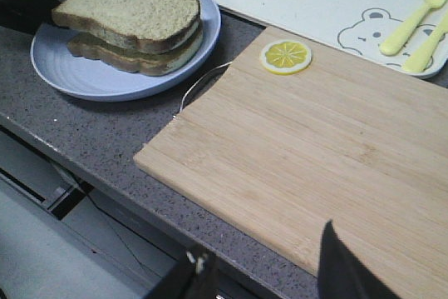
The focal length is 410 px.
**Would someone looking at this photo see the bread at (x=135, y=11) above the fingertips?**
yes

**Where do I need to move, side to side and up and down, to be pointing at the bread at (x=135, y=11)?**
0.143 m to the left; 0.064 m up

